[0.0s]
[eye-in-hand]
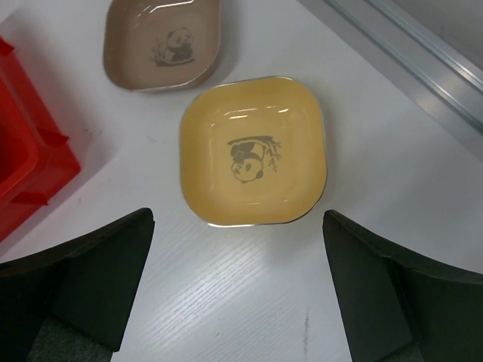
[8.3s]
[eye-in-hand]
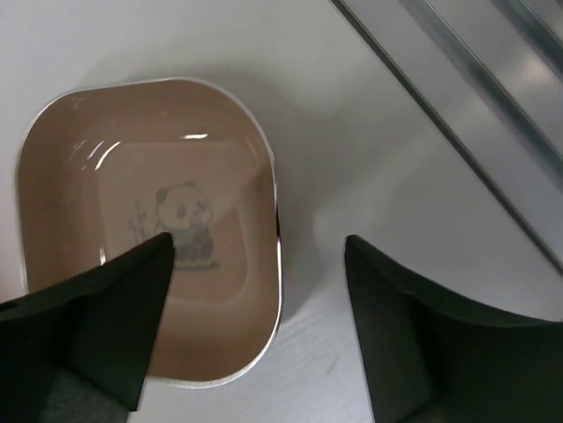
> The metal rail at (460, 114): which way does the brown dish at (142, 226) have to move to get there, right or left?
right
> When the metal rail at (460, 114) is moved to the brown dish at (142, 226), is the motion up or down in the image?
down
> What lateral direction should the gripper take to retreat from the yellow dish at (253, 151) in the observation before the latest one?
left
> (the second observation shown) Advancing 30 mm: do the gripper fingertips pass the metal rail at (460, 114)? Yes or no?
no
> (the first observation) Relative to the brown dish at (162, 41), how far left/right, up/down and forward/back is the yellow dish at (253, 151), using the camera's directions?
111 mm right / 140 mm down / 47 mm back
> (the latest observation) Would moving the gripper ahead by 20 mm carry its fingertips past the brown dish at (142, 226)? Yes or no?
no
